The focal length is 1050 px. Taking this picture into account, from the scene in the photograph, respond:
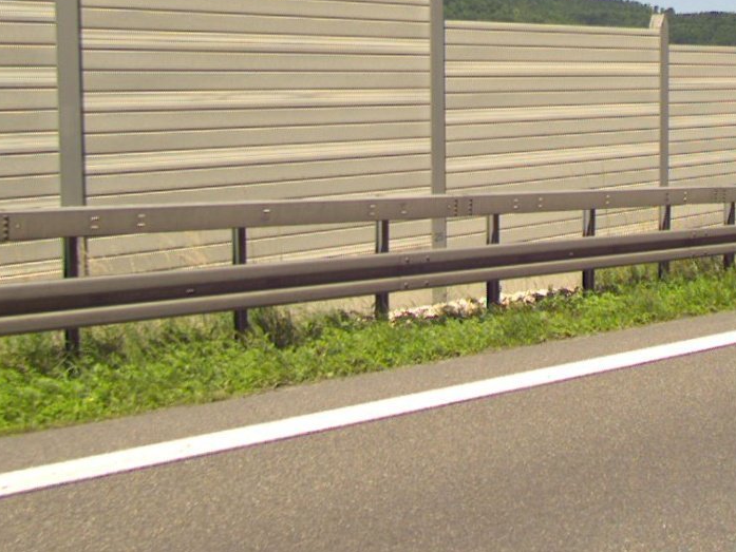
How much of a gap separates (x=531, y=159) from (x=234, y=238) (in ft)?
13.0

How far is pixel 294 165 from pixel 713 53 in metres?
7.08

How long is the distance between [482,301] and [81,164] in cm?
381

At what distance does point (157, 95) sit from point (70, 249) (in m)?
1.47

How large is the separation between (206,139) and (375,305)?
2115 mm

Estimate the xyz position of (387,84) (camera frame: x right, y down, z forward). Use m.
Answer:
(0.20, -1.86, 10.53)

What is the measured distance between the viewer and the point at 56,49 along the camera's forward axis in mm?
8427

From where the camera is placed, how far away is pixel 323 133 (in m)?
10.1

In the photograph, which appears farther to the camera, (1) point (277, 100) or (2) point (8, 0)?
(1) point (277, 100)

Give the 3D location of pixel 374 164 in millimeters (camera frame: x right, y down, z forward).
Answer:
(68, -1091, 10541)

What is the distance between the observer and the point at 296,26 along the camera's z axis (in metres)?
9.77

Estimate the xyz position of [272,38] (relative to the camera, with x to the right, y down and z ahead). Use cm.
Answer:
(-88, -213, 965)

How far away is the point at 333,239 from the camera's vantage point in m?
10.4

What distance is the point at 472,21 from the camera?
438 inches

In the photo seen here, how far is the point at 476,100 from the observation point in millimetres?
11304

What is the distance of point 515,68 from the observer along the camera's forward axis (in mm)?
11639

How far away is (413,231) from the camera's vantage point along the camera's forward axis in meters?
11.0

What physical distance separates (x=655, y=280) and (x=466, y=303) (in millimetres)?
2257

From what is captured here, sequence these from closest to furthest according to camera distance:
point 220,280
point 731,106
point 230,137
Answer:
1. point 220,280
2. point 230,137
3. point 731,106

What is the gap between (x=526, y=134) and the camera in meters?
11.9

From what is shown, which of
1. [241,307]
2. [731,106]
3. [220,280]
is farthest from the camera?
[731,106]

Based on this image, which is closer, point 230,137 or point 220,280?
point 220,280

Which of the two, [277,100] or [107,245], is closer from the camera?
[107,245]
